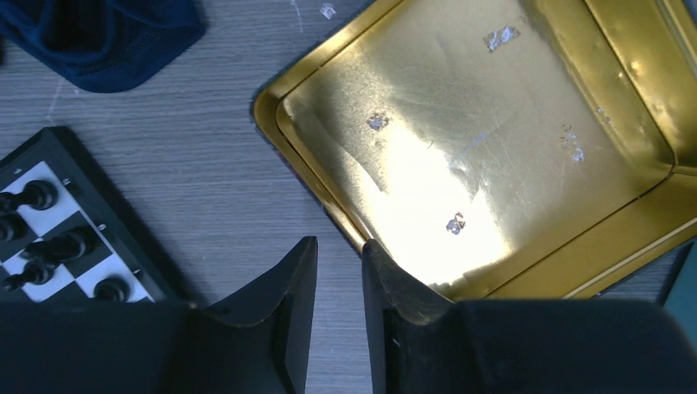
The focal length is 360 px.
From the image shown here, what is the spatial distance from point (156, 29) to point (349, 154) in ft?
0.406

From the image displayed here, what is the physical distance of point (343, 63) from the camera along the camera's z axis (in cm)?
19.5

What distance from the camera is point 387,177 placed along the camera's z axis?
0.207 meters

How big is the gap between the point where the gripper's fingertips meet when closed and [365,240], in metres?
0.068

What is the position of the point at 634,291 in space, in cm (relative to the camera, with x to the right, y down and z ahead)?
(18.2, 5.7, 22.1)

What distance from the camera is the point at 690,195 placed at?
0.189 meters

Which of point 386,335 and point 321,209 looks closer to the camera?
point 386,335

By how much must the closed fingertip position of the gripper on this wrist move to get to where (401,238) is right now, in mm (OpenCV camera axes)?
(38, 4, 66)

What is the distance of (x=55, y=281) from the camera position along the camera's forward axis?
21.3 centimetres

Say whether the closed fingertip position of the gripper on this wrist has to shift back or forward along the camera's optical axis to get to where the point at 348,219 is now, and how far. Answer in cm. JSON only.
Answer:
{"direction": "forward", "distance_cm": 6.3}

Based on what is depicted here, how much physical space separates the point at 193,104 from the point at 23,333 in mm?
195

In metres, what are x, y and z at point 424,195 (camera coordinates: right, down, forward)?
(0.047, -0.003, 0.209)

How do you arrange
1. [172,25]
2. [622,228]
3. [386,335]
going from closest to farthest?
[386,335] < [172,25] < [622,228]

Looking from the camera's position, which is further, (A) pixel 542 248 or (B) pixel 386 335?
(A) pixel 542 248

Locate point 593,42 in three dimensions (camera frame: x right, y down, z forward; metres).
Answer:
(0.135, -0.086, 0.191)

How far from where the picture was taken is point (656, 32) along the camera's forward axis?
0.179 meters

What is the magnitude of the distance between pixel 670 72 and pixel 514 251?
0.402 ft

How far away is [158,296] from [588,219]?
10.30 inches

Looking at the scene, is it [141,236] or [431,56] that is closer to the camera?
[431,56]

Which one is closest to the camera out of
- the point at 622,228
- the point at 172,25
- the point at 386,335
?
the point at 386,335

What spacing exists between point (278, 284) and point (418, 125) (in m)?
0.140

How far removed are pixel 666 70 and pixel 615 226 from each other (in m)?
0.086

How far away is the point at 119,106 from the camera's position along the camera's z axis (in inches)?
8.14

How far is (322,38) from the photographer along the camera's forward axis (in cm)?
19.5

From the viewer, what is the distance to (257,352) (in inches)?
1.99

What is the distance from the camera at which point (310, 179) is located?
0.204 m

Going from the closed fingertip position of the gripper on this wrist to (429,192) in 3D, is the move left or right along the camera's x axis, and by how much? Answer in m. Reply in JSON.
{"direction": "right", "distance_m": 0.053}
